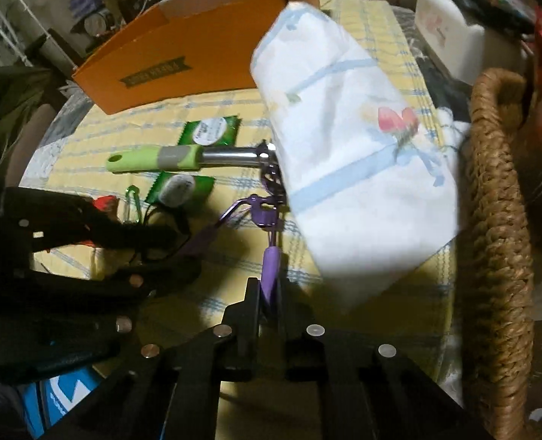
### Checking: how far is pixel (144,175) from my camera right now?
approx. 7.6 inches

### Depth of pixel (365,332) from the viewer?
approx. 4.4 inches

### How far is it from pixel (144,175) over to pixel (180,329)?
approx. 5.6 inches

